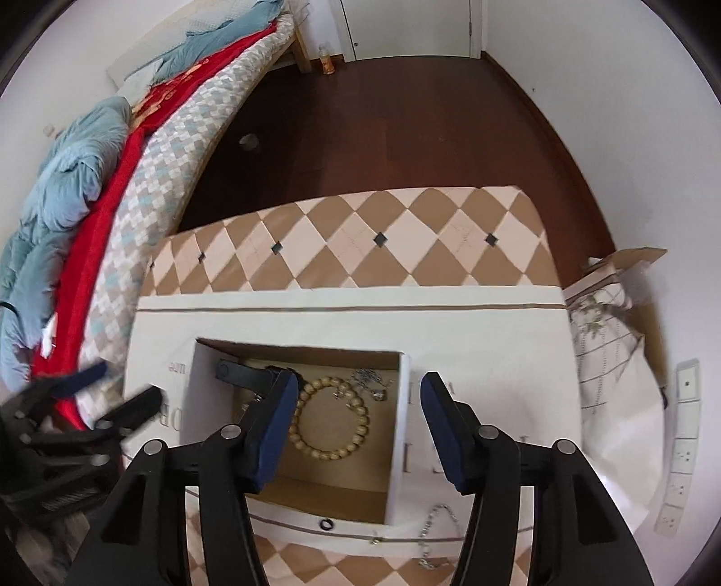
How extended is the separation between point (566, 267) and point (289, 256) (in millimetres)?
821

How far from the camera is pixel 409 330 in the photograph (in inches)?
9.96

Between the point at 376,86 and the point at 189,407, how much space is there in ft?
5.272

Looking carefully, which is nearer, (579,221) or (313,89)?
(579,221)

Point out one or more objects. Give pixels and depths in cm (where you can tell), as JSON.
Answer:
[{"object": "small ring", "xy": [325, 524]}, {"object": "white printed cloth", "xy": [495, 325], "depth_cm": 23.9}, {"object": "wooden bead bracelet", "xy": [333, 416]}, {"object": "open cardboard box", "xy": [400, 432], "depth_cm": 16.0}, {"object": "black clip", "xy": [243, 374], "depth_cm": 21.2}, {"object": "diamond-patterned cover", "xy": [360, 238], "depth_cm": 29.4}]

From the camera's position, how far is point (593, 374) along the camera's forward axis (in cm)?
39.9

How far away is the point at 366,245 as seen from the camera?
0.950ft

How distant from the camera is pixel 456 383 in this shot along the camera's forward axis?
22.9 cm

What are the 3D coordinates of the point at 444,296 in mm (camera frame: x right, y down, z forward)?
(82, -10, 257)

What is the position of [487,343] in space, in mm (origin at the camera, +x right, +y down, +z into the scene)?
(119, 34, 235)

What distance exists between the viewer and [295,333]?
0.890 feet

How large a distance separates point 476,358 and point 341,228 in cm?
19.7

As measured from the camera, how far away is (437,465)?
207 millimetres

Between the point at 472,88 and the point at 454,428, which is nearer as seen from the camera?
the point at 454,428

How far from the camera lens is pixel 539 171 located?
81.0 centimetres

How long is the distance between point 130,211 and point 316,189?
65.4 centimetres

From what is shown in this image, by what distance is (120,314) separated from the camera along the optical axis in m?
0.357
